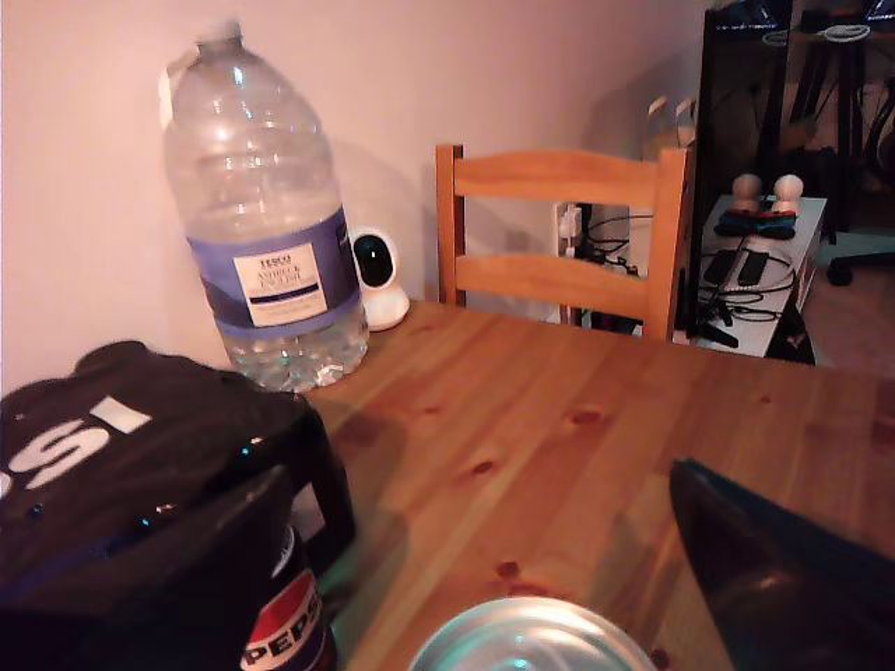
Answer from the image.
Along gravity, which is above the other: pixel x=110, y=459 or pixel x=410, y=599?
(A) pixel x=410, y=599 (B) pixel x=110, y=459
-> B
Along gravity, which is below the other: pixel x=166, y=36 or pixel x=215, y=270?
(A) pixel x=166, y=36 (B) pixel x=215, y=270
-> B
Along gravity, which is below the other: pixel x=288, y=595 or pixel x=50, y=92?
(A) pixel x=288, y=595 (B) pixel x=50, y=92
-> A
